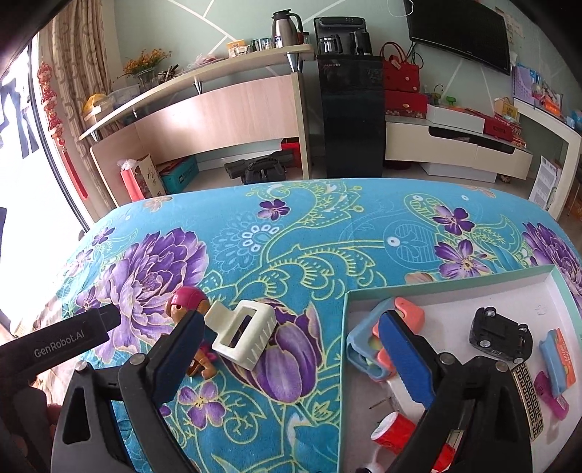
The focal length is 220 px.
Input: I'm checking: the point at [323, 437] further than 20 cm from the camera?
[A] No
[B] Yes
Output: A
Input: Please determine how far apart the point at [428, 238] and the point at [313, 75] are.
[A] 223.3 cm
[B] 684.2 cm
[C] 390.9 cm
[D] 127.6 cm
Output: D
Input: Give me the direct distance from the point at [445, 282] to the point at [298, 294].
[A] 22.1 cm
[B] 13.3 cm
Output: B
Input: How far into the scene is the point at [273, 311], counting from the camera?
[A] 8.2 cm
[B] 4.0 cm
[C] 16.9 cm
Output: C
